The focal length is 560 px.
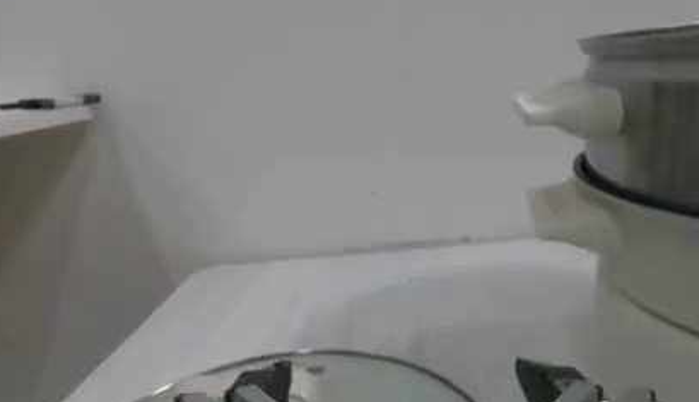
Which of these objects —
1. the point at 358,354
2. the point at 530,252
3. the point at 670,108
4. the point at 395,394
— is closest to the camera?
the point at 670,108

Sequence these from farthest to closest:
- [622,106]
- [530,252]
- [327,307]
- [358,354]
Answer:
1. [530,252]
2. [327,307]
3. [358,354]
4. [622,106]

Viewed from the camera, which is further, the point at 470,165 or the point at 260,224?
the point at 260,224

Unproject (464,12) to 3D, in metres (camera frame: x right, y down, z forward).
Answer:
(0.121, -0.197, 0.598)

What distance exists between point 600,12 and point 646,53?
0.40 meters

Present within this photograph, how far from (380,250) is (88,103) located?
0.38m

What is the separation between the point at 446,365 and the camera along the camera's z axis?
0.41m

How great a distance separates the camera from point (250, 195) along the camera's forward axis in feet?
2.25

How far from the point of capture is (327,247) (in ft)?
2.26

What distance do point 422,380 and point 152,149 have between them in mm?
458

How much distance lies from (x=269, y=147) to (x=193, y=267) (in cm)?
18.9

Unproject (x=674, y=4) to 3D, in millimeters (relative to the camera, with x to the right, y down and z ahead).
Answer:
(330, -199, 565)

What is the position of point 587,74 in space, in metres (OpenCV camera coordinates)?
(0.124, -0.065, 0.290)

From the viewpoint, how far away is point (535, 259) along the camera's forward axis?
1.910 ft

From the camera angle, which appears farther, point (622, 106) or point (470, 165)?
point (470, 165)

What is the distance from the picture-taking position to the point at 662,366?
25.5cm

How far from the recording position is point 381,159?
2.139ft

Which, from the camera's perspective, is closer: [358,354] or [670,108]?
[670,108]

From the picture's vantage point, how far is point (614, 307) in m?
0.29

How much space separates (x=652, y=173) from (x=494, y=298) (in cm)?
28.6

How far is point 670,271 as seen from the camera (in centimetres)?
23.9

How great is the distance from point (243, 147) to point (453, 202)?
0.26 metres

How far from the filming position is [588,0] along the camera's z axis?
577mm
